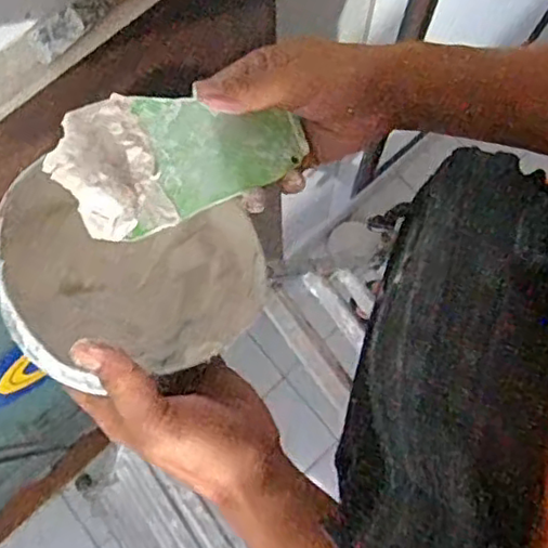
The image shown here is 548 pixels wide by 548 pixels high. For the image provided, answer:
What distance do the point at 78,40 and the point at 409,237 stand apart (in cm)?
36.6

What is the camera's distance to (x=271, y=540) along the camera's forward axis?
413 mm

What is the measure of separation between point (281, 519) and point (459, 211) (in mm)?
199

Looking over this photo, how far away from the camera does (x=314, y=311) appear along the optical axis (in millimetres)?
984

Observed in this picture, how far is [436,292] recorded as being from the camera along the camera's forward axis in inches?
13.69

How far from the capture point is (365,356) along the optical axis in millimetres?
371

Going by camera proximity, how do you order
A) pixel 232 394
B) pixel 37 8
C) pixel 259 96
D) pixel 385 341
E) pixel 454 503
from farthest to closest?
pixel 37 8
pixel 232 394
pixel 259 96
pixel 385 341
pixel 454 503

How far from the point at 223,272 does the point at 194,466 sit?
0.142m

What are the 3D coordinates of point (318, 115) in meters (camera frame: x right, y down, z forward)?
(0.028, -0.098, 0.415)

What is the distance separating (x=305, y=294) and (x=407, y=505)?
0.652 metres

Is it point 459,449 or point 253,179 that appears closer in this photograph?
point 459,449

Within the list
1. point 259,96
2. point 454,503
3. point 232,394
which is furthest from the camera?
point 232,394

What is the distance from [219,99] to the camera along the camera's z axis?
391 mm

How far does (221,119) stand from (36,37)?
0.856 feet

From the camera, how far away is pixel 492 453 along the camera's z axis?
32.2cm

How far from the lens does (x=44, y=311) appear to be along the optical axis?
0.440m

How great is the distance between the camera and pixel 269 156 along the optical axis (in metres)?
0.422

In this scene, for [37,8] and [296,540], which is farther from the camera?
[37,8]

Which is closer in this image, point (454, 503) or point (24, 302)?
point (454, 503)

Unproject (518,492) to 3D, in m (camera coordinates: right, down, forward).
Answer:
(0.101, 0.088, 0.312)

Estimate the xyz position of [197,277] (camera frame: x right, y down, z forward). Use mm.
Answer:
(-53, 1, 485)

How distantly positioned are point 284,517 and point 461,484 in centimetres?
12.6

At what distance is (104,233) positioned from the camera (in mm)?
368
